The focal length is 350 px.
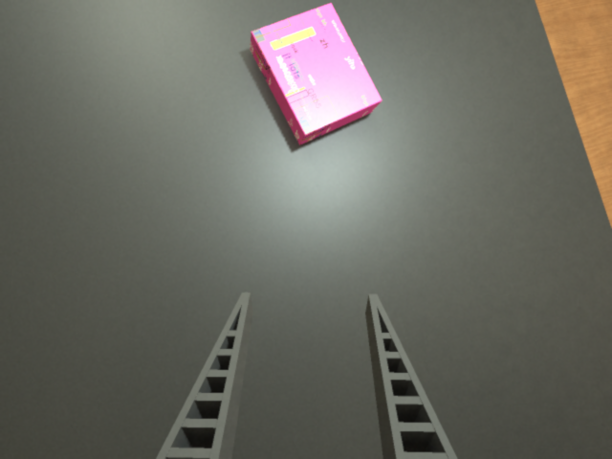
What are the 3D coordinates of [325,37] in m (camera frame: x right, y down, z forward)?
(0.020, -0.192, 0.354)

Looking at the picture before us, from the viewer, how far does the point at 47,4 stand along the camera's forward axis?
1.090 ft

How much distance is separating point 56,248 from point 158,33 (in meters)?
0.226

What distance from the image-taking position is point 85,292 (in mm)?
313

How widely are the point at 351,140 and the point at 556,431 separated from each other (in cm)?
39.4

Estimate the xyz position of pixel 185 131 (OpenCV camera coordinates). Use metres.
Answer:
(-0.118, -0.096, 0.345)

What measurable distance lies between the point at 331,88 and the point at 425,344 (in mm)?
280

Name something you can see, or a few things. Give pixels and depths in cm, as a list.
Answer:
- box [314, 73]: 34.7 cm

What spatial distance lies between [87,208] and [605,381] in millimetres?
589

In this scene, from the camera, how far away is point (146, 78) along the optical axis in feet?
1.127

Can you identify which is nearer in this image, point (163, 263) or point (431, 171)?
point (163, 263)

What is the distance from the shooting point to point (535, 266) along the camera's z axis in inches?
16.14

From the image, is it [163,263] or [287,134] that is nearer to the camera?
[163,263]

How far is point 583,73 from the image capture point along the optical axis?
50.67 inches

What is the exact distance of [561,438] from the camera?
0.393 metres

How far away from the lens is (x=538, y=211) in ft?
1.375

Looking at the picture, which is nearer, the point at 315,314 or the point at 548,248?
the point at 315,314

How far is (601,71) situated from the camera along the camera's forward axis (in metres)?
1.306
